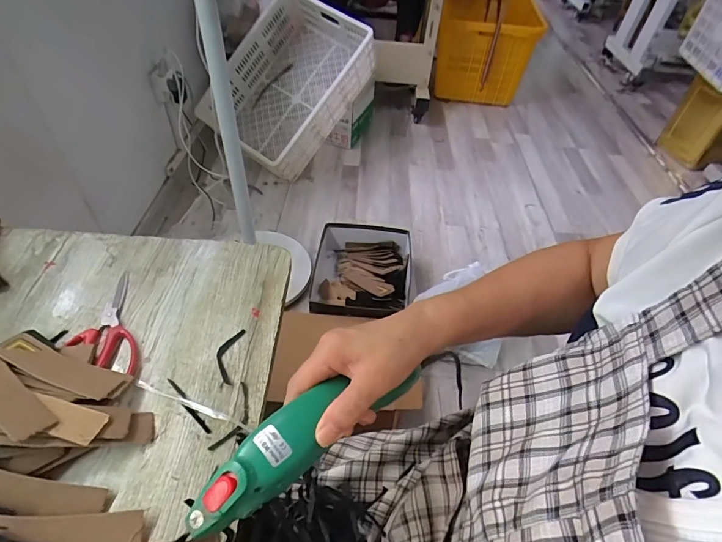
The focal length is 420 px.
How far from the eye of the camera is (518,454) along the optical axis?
9.90 inches

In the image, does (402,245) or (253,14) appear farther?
(253,14)

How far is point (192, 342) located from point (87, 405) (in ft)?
0.418

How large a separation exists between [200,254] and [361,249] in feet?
2.592

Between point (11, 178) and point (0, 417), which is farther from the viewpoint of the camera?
point (11, 178)

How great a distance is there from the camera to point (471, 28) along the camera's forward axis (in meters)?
2.031

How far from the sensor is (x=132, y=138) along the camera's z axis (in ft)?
5.237

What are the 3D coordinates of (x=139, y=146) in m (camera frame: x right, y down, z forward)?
(-0.865, -0.486, 1.622)

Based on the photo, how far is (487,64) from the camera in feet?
7.519

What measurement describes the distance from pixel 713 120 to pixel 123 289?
8.480 feet

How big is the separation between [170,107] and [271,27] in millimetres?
615

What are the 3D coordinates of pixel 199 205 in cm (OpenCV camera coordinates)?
(-61.6, -24.8, 158.3)

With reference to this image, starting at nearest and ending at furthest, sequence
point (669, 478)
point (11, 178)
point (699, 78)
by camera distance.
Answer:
point (669, 478), point (11, 178), point (699, 78)

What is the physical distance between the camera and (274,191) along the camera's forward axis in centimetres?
168.2

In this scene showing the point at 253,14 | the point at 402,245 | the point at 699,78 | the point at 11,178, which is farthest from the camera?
the point at 699,78

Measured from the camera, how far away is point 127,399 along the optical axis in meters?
0.459

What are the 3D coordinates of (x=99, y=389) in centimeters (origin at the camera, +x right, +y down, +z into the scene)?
(-27.4, 12.4, 43.6)

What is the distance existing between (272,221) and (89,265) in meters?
0.989

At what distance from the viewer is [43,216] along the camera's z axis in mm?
1106

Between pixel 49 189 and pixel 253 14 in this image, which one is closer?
pixel 49 189

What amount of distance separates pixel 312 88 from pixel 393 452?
1694 millimetres

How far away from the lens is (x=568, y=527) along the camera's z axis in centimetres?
19.1

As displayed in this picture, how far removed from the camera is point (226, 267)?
2.007 feet
